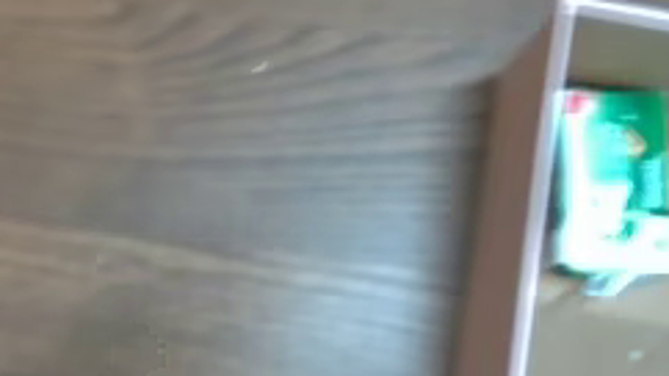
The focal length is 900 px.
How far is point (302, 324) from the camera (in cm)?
43.6
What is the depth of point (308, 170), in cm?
45.1
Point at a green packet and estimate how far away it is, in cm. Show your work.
Location: (615, 241)
Edge pixels: (616, 92), (616, 288)
Size in the image = 288 − 92 = 196 px
True size ≈ 9.4 cm
Depth = focal length × true size ÷ size in the image = 900 × 9.4 ÷ 196 = 43.2 cm
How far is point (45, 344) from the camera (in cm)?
43.1
